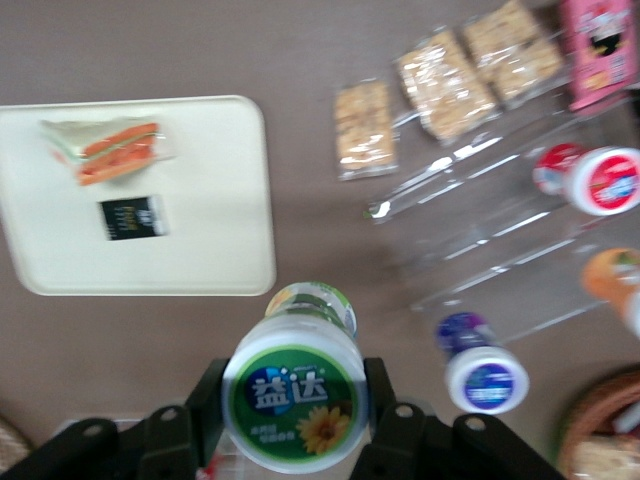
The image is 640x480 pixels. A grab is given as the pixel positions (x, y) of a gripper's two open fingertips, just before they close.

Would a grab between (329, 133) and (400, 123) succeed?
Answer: Yes

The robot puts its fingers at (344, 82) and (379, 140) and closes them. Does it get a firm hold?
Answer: No

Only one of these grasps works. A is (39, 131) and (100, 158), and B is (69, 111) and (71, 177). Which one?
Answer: B

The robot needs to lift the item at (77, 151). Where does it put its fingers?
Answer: [[69, 113], [86, 190]]

